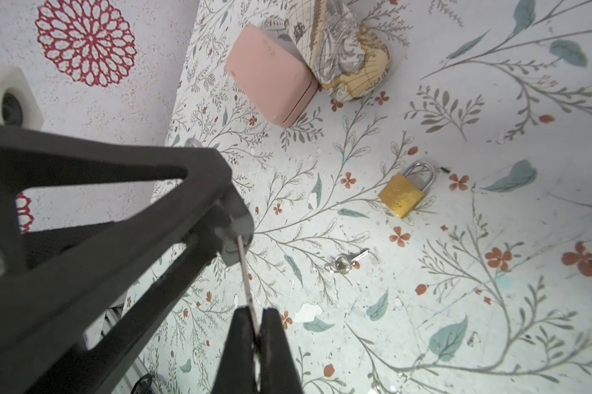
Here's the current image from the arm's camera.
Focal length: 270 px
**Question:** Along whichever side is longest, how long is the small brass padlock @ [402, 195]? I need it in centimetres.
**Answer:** 4.3 centimetres

